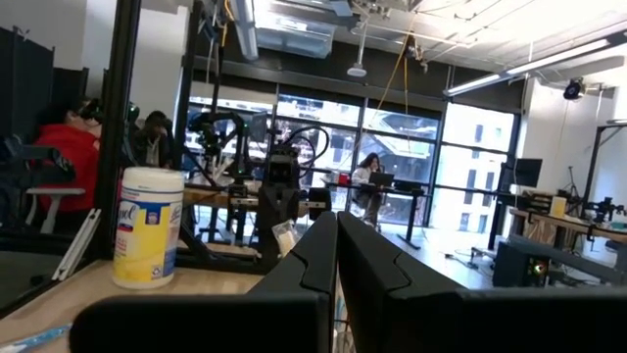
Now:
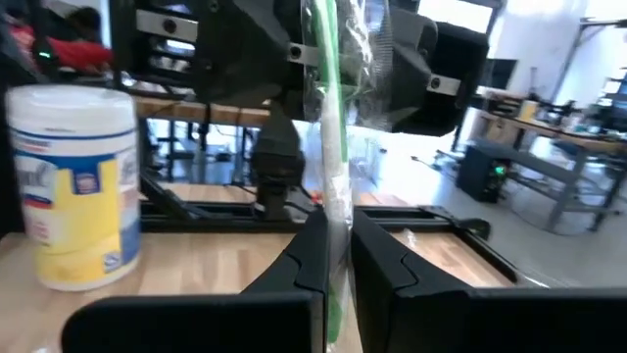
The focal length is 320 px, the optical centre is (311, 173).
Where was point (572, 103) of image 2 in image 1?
[610, 200]
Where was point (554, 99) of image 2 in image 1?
[590, 196]
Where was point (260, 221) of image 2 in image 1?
[257, 264]
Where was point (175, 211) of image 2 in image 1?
[201, 253]
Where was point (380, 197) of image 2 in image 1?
hidden
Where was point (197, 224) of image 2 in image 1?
[214, 263]
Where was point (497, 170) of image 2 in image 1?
[535, 268]
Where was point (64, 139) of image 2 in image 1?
[146, 192]
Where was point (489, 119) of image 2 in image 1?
[521, 216]
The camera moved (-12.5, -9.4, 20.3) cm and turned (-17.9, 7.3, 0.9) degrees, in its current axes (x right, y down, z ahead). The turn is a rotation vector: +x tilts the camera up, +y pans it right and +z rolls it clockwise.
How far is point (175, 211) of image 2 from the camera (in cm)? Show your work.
Same point in image 1: (201, 253)
Lens distortion: small
Without the rotation = (201, 253) rotated by (17.9, -7.3, -0.9) degrees = (157, 155)
Shift in y = 155 - 211 = -56 px
Pixels from centre = 155 - 173 = -18 px
Depth = (focal length · move down - pixels from centre · move ahead) / shift = (320 · (-9.4) - (-18) · 20.3) / (-56) = (-3008 - (-365.4)) / (-56) = -2642.6 / (-56) = 47.2 cm
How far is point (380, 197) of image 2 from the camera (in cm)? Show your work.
Same point in image 1: hidden, so can't triangulate
Estimated depth ≈ 70.8 cm
